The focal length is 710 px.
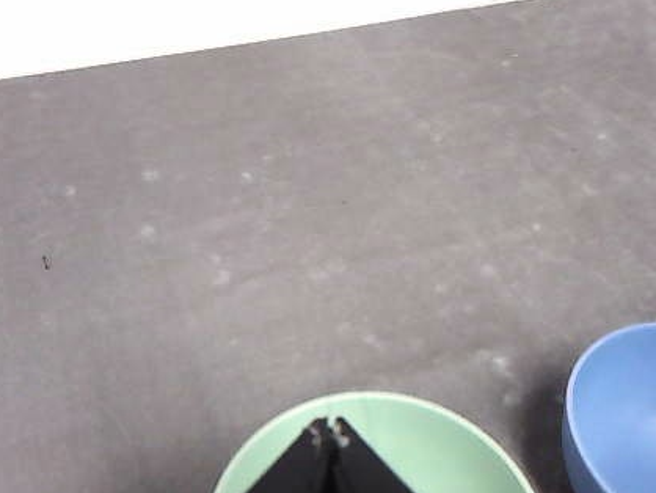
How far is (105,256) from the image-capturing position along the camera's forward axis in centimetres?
54.9

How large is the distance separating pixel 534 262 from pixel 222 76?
1.282 feet

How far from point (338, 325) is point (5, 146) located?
14.45 inches

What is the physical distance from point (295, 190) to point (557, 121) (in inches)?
10.91

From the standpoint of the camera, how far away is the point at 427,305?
516mm

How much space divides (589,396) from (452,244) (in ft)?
0.641

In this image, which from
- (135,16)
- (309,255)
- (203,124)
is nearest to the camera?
(309,255)

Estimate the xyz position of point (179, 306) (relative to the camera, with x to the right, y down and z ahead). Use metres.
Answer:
(-0.107, 0.044, 0.510)

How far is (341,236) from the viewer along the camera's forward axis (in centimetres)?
57.2

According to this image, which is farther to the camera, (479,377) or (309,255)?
(309,255)

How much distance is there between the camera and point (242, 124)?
0.691 meters

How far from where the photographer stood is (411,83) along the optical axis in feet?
2.475

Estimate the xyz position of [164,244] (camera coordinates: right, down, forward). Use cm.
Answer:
(-12.9, -0.2, 56.1)

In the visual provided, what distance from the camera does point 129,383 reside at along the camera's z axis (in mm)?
457

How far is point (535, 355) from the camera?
483 millimetres

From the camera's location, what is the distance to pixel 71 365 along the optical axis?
1.538 ft

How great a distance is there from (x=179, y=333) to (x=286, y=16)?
45.0 centimetres

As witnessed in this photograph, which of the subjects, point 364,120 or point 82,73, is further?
point 82,73

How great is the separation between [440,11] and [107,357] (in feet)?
1.999

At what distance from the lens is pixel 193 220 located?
58.4 centimetres

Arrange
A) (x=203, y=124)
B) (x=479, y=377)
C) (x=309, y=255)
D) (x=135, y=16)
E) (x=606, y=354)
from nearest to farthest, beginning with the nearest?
(x=606, y=354)
(x=479, y=377)
(x=309, y=255)
(x=203, y=124)
(x=135, y=16)

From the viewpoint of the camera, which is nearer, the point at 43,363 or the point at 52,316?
the point at 43,363

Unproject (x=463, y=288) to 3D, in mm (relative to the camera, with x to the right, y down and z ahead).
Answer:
(101, 31, 531)
